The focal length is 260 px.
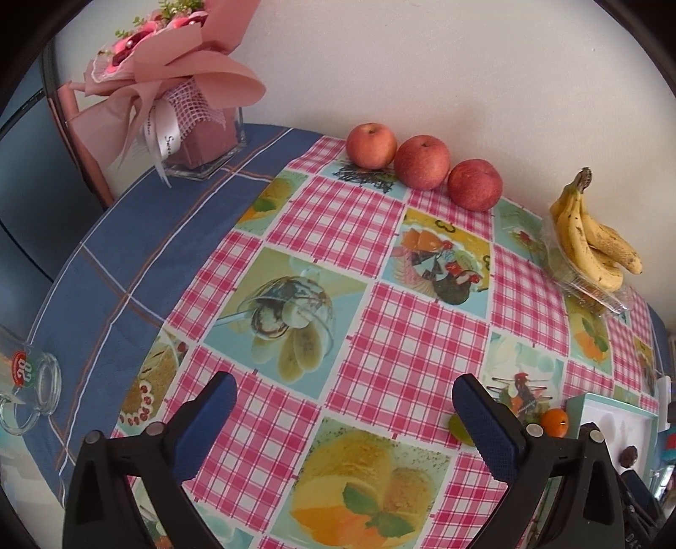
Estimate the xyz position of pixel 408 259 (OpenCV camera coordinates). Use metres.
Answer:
(0.065, -0.038, 0.250)

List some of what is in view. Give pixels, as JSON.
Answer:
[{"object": "bouquet", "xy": [169, 80]}, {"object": "glass mug", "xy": [32, 389]}]

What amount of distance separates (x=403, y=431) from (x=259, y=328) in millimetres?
145

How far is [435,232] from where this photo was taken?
273 mm

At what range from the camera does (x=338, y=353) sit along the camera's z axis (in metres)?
0.206

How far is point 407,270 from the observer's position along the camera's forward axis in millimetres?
245

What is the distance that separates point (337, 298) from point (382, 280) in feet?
0.151

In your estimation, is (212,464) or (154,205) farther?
(154,205)

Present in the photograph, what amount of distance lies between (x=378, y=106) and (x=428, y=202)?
0.174 meters

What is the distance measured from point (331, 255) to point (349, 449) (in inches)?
6.84

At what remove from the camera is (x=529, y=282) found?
0.829ft

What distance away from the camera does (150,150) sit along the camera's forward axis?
0.226m

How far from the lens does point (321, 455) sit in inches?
6.56

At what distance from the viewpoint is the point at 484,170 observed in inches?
10.35

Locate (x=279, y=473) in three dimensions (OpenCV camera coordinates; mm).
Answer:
(-47, 131, 157)

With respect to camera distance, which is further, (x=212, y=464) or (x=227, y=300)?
(x=227, y=300)

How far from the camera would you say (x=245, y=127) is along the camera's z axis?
0.389 m

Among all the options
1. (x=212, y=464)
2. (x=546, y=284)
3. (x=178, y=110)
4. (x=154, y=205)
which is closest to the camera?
(x=212, y=464)
